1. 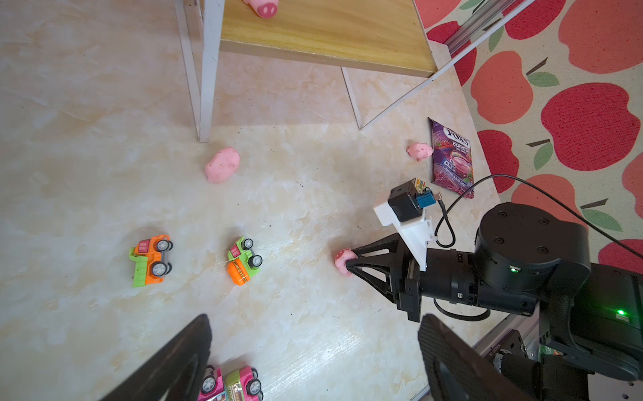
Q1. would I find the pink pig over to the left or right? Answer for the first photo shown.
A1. left

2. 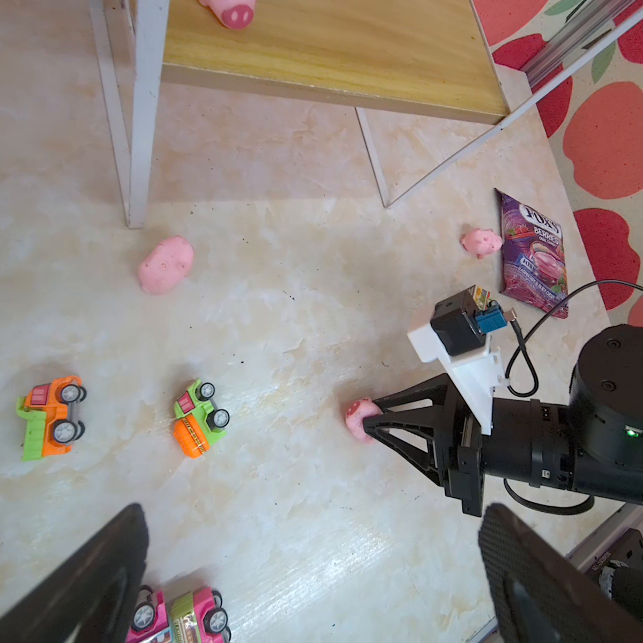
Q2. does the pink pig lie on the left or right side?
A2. left

